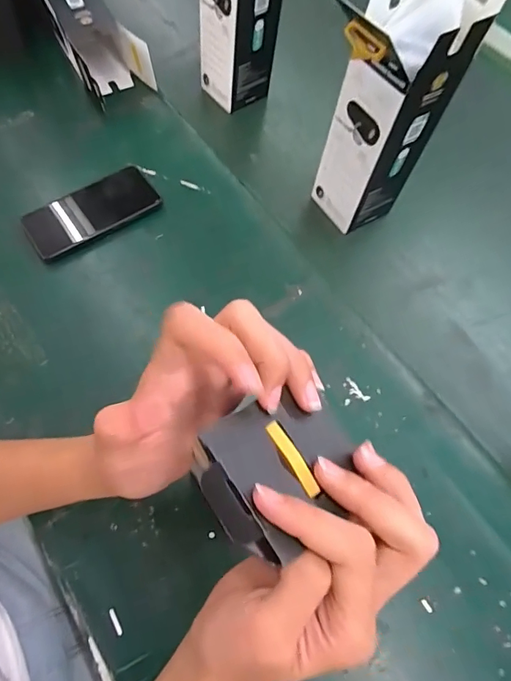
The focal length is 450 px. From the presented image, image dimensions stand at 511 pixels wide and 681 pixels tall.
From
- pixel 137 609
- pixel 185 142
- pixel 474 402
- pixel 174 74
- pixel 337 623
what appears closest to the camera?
pixel 337 623

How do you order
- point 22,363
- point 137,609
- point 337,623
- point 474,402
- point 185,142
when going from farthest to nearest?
1. point 185,142
2. point 474,402
3. point 22,363
4. point 137,609
5. point 337,623

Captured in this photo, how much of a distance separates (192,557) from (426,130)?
482 millimetres

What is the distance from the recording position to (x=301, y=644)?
20.6 cm

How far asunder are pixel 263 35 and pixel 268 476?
0.60 m

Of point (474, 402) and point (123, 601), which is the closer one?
point (123, 601)

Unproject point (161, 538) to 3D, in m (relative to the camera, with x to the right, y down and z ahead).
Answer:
(-0.087, 0.182, 0.396)

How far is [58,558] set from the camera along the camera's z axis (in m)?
0.38

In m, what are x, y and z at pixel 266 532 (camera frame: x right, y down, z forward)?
(0.004, 0.090, 0.207)

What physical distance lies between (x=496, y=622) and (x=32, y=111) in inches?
31.87

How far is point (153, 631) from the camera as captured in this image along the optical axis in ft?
1.20

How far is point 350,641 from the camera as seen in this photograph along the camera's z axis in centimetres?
20.7

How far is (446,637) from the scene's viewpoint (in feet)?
1.29

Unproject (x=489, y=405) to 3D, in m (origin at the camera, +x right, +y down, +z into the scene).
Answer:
(0.250, 0.071, 0.511)

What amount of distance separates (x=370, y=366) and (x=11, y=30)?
706 millimetres

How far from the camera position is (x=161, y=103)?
63.9cm

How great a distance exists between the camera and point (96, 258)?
52.9 centimetres

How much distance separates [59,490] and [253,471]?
163mm

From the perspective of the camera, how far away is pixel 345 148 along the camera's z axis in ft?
1.72

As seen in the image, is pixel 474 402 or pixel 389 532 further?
pixel 474 402

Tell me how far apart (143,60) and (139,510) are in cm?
60.3

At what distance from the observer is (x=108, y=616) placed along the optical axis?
0.37m

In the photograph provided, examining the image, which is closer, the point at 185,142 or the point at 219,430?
the point at 219,430
